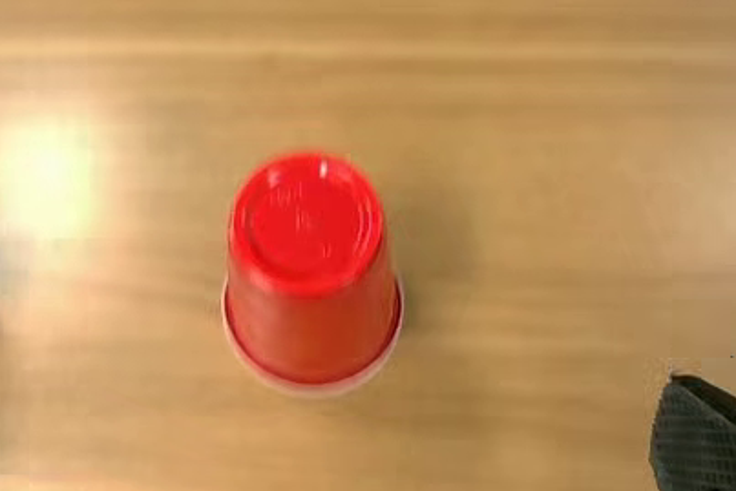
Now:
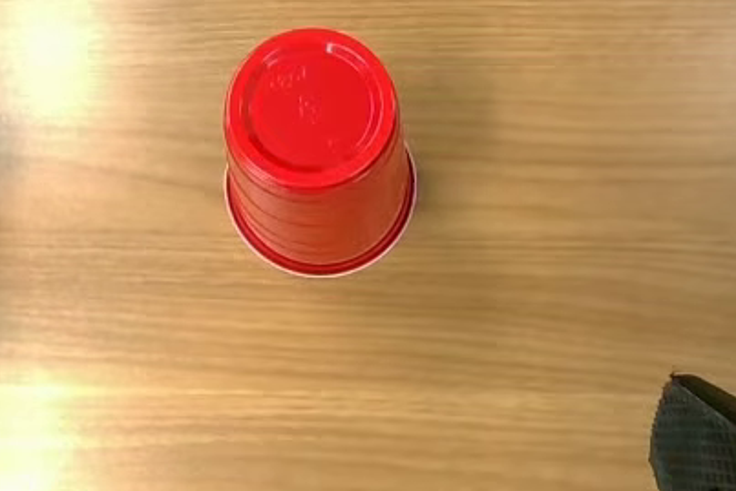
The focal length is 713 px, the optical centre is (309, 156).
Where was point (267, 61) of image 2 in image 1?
[267, 178]
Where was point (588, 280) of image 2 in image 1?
[571, 395]
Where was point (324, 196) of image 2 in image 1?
[318, 302]
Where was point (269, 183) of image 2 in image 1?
[267, 290]
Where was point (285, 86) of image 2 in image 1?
[284, 202]
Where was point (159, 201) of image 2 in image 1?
[160, 318]
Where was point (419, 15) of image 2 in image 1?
[403, 147]
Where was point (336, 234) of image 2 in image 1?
[329, 344]
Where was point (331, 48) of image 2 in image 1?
[325, 167]
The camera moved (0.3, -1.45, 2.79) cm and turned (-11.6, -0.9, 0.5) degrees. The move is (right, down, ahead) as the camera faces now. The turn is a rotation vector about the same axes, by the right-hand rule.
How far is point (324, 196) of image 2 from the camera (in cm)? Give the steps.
Match in image 1: (318, 302)
Lens distortion: small
Without the rotation = (318, 302) rotated by (11.6, 0.9, -0.5) degrees = (330, 156)
Disparity in y = 156 - 196 = -40 px
Pixels from centre = 156 - 156 = 0 px
Depth = (focal length · move down - pixels from centre · move ahead) / disparity = (713 · (-1.45) - 0 · 2.79) / (-40) = (-1033.85 - 0) / (-40) = -1033.85 / (-40) = 25.8 cm
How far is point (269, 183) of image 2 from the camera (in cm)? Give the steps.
Match in image 1: (267, 290)
Lens distortion: small
Without the rotation = (267, 290) rotated by (11.6, 0.9, -0.5) degrees = (279, 144)
Disparity in y = 144 - 183 = -39 px
Pixels from centre = 144 - 156 = -12 px
Depth = (focal length · move down - pixels from centre · move ahead) / disparity = (713 · (-1.45) - (-12) · 2.79) / (-39) = (-1033.85 - (-33.48)) / (-39) = -1000.37 / (-39) = 25.7 cm
